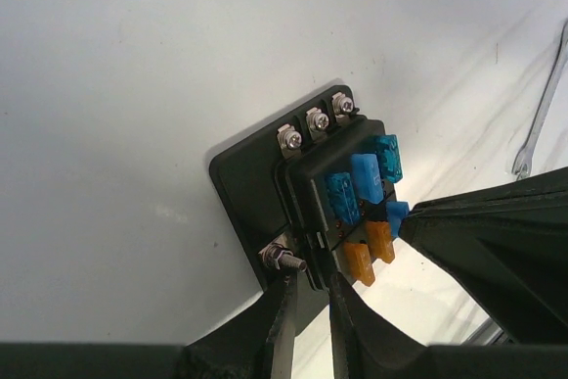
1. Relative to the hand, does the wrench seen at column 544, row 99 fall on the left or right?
right
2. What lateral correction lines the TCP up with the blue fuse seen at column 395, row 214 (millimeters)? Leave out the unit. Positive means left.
-39
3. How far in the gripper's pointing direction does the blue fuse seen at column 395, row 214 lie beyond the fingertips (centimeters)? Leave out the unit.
2
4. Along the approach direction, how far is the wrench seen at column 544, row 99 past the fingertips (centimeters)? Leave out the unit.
23
